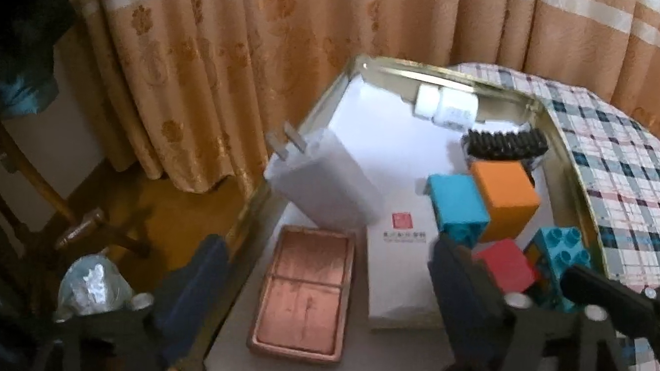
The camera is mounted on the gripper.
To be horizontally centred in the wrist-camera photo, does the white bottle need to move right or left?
left
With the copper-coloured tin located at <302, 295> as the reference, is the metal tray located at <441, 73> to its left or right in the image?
right
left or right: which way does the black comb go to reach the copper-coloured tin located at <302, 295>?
left
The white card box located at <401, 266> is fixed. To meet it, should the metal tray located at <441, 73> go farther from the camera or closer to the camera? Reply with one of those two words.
closer
